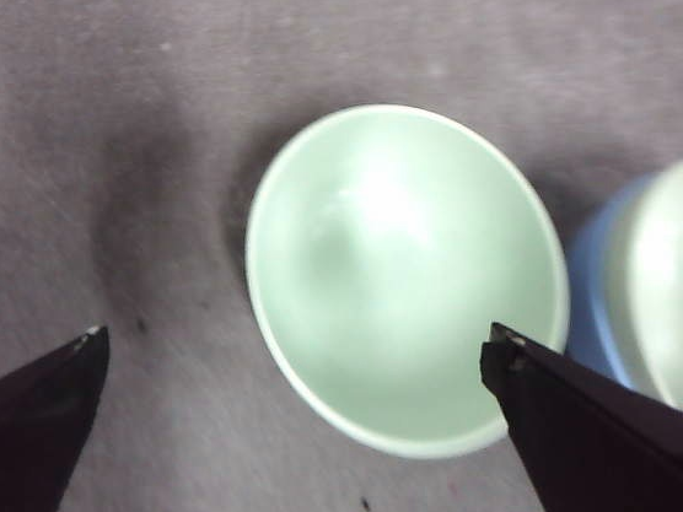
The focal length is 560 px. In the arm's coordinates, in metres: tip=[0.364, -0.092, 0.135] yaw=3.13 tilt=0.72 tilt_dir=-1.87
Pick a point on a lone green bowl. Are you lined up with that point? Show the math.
Lone green bowl: pixel (407, 281)
Spot straight below the gripper: (231, 379)
Offset right in the image: about 0.086 m
Offset up in the image: about 0.047 m
Image right, in the arm's axes = (cos(yaw), sin(yaw)) = (cos(3.13), sin(3.13)) = (-1.000, 0.012)
Image up, in the arm's axes = (-sin(yaw), cos(yaw)) = (-0.012, -1.000)
Move = offset right * image right + offset up * image up = 0.086 * (-1.000, 0.012) + 0.047 * (-0.012, -1.000) = (-0.087, -0.046) m
Goal = tip + move = (0.364, -0.092) + (-0.087, -0.046) = (0.277, -0.138) m
Distance to move = sqrt((-0.087)^2 + (-0.046)^2) = 0.098 m
Lined up (within 0.02 m)? 0.098 >= 0.02, so no
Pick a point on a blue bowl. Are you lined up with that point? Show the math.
Blue bowl: pixel (591, 306)
Spot straight below the gripper: (231, 379)
Offset right in the image: about 0.153 m
Offset up in the image: about 0.030 m
Image right, in the arm's axes = (cos(yaw), sin(yaw)) = (cos(3.13), sin(3.13)) = (-1.000, 0.012)
Image up, in the arm's axes = (-sin(yaw), cos(yaw)) = (-0.012, -1.000)
Move = offset right * image right + offset up * image up = 0.153 * (-1.000, 0.012) + 0.030 * (-0.012, -1.000) = (-0.153, -0.028) m
Goal = tip + move = (0.364, -0.092) + (-0.153, -0.028) = (0.211, -0.120) m
Distance to move = sqrt((-0.153)^2 + (-0.028)^2) = 0.156 m
Lined up (within 0.02 m)? 0.156 >= 0.02, so no
